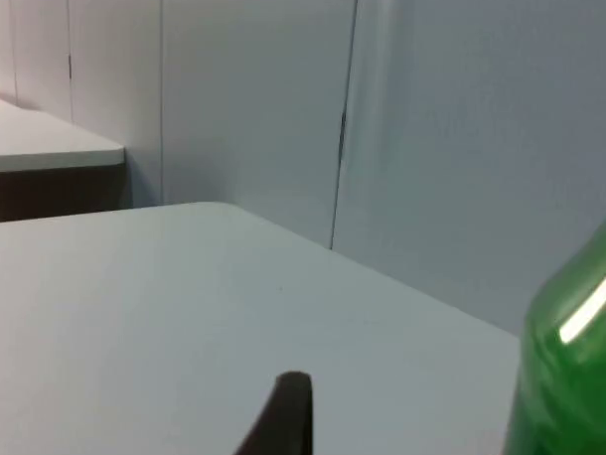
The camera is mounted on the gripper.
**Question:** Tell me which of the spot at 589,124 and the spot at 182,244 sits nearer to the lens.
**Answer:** The spot at 589,124.

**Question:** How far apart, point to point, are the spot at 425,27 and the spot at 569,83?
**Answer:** 13.3 cm.

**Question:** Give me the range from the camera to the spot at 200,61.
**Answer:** 76.0 cm.

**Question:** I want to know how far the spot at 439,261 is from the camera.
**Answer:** 50.3 cm.

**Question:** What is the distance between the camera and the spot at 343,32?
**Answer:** 55.9 cm.

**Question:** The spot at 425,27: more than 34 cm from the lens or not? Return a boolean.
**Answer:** True

